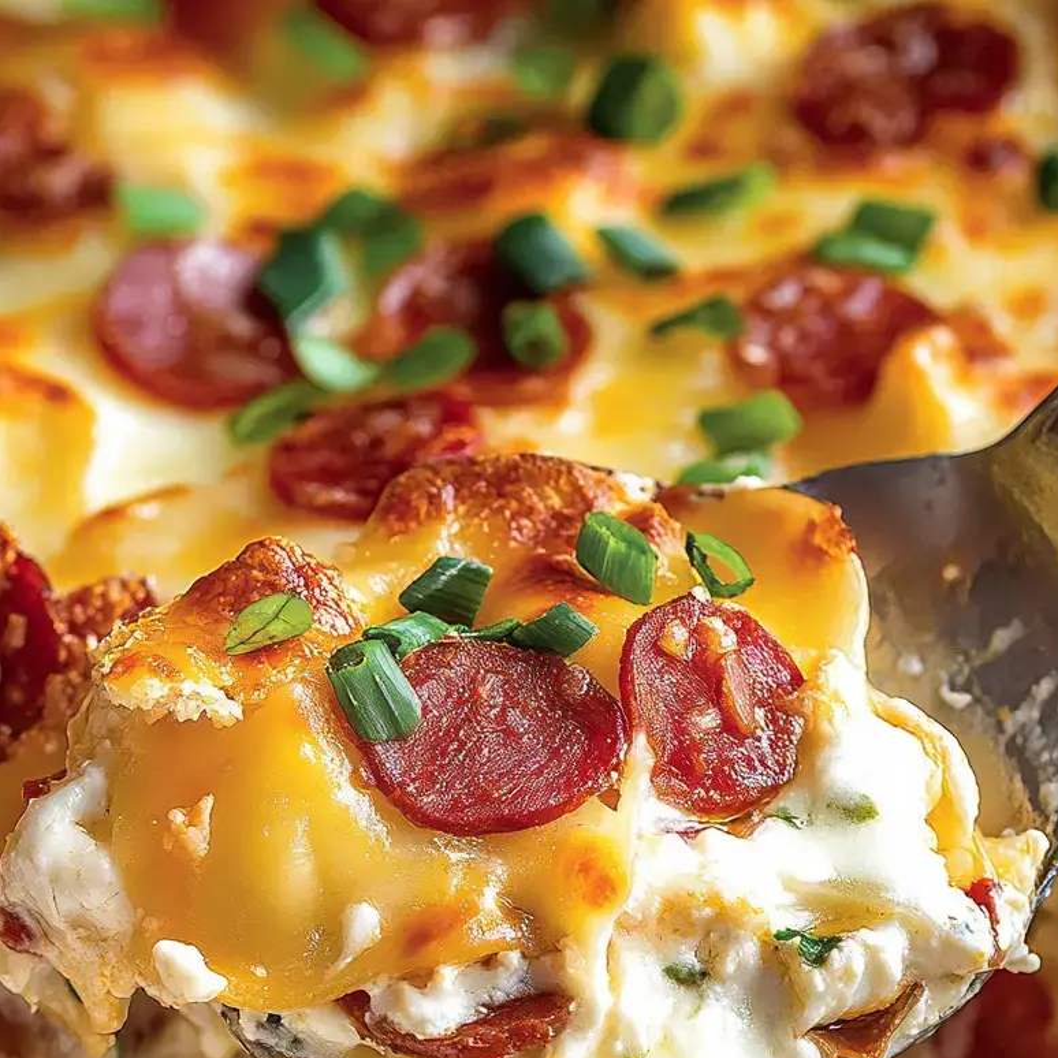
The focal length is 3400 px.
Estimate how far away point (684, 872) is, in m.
0.375
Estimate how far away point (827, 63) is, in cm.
50.5
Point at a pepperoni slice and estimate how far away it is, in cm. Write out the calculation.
Pixel: (499, 740)
Opposite edges: (365, 760), (624, 719)
Apparent span = √((624 - 365)² + (760 - 719)²) = 262 px
Actual span ≈ 2.9 cm
Distance = focal length · actual span / apparent span = 3400 · 2.9 / 262 = 37.6 cm
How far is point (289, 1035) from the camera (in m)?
0.379
